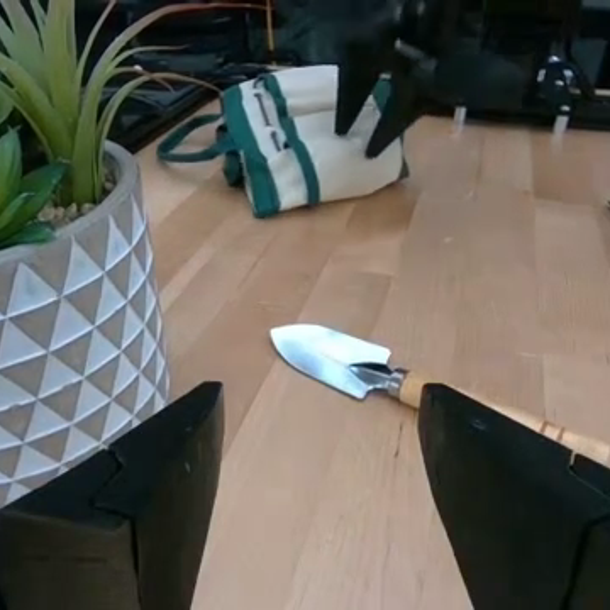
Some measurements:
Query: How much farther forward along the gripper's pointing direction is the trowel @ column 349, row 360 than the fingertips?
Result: 17.7 centimetres.
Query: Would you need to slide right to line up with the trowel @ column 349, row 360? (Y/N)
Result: Y.
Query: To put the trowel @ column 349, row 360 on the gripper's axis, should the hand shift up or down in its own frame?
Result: Down.
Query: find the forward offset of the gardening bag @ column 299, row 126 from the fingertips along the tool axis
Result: 35.9 centimetres.
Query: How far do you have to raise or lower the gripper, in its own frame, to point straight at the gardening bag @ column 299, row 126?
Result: Up: 4.5 centimetres.
